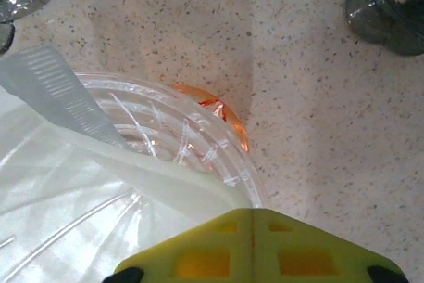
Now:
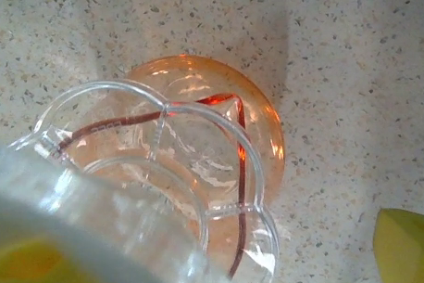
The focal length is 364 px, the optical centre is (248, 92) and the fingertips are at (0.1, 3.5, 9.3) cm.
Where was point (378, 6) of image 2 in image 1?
[315, 56]
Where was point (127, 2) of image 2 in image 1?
[134, 46]
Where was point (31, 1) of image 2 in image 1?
[58, 42]
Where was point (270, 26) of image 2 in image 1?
[239, 67]
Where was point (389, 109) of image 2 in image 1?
[324, 130]
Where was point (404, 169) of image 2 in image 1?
[336, 175]
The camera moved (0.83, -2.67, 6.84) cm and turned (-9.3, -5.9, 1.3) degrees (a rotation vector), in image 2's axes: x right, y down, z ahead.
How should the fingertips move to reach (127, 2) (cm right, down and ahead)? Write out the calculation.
In image 1: (134, 46)
Lens distortion: small
Corrected for the turn = (134, 46) rotated by (9.3, 5.9, -1.3) degrees = (169, -12)
Parallax in x = 169 - 127 = 42 px
Pixels from centre = 169 - 248 = -79 px
Depth = (focal length × move right - pixels from centre × move ahead) / parallax = (364 × 0.83 - (-79) × 6.84) / 42 = (302.12 - (-540.36)) / 42 = 842.48 / 42 = 20.1 cm
Right of the camera = (x - centre x) × depth / focal length = (127 - 248) × 20.1 / 364 = -6.7 cm
Down from the camera = (y - centre y) × depth / focal length = (2 - 92) × 20.1 / 364 = -5.0 cm
From the fingertips = (right, down, depth) - fingertips = (-6.7, -5.0, 20.1) - (0.1, 3.5, 9.3) = (-6.8, -8.5, 10.8) cm
Between the fingers? no
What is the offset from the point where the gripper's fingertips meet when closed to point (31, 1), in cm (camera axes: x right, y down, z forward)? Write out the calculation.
In image 1: (58, 42)
Lens distortion: small
Corrected for the turn = (58, 42) rotated by (9.3, 5.9, -1.3) degrees = (96, -12)
Parallax in x = 96 - 31 = 65 px
Pixels from centre = 96 - 248 = -152 px
Depth = (focal length × move right - pixels from centre × move ahead) / parallax = (364 × 0.83 - (-152) × 6.84) / 65 = (302.12 - (-1039.68)) / 65 = 1341.8 / 65 = 20.6 cm
Right of the camera ≈ -12.5 cm
Down from the camera ≈ -5.2 cm
From the fingertips = (right, down, depth) - fingertips = (-12.5, -5.2, 20.6) - (0.1, 3.5, 9.3) = (-12.6, -8.7, 11.3) cm
Between the fingers? no
